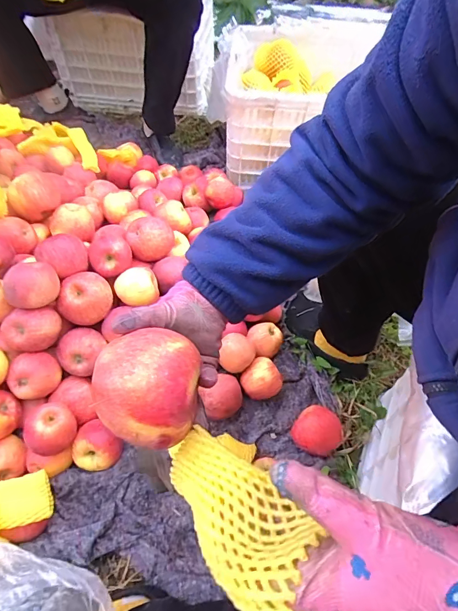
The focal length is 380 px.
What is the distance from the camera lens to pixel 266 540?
24.7 centimetres

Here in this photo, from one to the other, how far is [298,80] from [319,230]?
85.5 centimetres

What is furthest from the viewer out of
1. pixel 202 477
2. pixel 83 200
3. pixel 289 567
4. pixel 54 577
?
pixel 83 200

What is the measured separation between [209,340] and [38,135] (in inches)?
38.30

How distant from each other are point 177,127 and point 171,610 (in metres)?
1.260

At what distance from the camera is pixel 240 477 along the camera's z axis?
0.278 metres

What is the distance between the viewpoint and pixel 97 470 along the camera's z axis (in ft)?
1.983

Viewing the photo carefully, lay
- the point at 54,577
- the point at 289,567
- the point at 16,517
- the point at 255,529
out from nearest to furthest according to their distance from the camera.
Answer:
the point at 289,567, the point at 255,529, the point at 54,577, the point at 16,517

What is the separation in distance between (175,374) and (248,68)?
3.151ft

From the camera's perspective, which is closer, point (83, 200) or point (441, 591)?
point (441, 591)

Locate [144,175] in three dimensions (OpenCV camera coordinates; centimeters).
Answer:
(-22.4, -34.4, 100.3)

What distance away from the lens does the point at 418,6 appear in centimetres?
22.7

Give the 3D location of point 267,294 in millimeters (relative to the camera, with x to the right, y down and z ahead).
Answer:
(37, -11, 359)

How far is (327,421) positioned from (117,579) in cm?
39.4

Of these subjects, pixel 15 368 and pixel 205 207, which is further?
pixel 205 207

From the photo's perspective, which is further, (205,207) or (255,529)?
(205,207)

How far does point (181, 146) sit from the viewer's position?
1.201 m

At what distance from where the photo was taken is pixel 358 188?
0.310 metres

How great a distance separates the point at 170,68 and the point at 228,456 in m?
1.097

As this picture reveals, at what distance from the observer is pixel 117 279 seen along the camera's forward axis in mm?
669

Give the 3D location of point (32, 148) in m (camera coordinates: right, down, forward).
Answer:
(-0.501, -0.399, 0.961)

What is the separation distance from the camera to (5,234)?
645 mm

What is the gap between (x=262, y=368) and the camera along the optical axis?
0.689m
